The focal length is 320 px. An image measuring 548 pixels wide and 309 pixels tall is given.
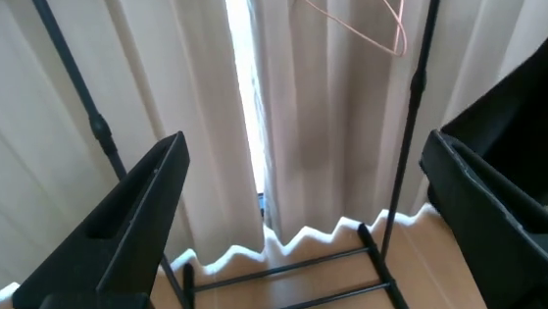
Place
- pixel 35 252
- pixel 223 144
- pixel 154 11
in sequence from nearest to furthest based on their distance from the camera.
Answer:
pixel 154 11, pixel 223 144, pixel 35 252

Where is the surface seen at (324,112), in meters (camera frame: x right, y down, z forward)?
(0.156, -0.129, 0.982)

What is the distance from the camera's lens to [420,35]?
957 mm

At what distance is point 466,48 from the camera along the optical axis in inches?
36.50

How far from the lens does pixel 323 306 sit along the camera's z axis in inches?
45.90

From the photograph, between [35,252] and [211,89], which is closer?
[211,89]

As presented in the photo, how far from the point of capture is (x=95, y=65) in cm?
79.0

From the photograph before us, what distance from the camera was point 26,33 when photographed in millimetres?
739

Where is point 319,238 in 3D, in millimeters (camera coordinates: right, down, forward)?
(198, 371, 1402)

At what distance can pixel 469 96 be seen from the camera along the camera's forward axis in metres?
1.084

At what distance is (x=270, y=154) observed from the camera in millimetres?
1030

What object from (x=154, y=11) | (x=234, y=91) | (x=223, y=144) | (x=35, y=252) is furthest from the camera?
(x=35, y=252)

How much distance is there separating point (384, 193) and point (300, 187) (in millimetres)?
398

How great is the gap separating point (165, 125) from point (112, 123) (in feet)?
0.477

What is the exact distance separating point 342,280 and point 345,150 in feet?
1.668

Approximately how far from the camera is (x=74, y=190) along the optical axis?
1.018 m

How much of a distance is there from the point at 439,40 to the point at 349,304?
946 mm

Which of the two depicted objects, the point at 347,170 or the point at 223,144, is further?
the point at 347,170

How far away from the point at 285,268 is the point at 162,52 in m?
0.923

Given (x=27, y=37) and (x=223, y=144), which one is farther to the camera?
(x=223, y=144)

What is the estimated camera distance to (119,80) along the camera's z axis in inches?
32.35

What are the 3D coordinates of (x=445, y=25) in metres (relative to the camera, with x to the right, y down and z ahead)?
(0.496, -0.375, 0.906)

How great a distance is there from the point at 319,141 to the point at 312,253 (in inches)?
21.21
